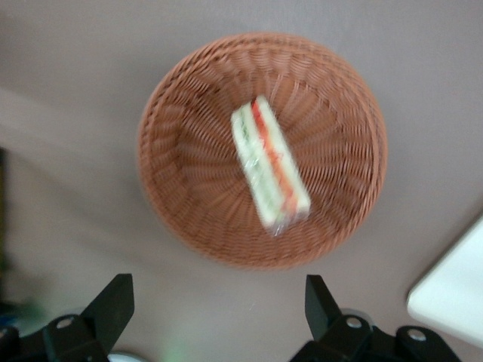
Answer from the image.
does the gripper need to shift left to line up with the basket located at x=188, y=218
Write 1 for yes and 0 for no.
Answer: 1
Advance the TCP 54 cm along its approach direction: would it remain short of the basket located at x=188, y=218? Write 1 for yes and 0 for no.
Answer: 0
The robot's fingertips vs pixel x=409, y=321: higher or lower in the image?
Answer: higher
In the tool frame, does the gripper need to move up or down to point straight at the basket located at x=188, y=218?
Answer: down
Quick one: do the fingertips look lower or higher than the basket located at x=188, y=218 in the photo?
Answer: lower
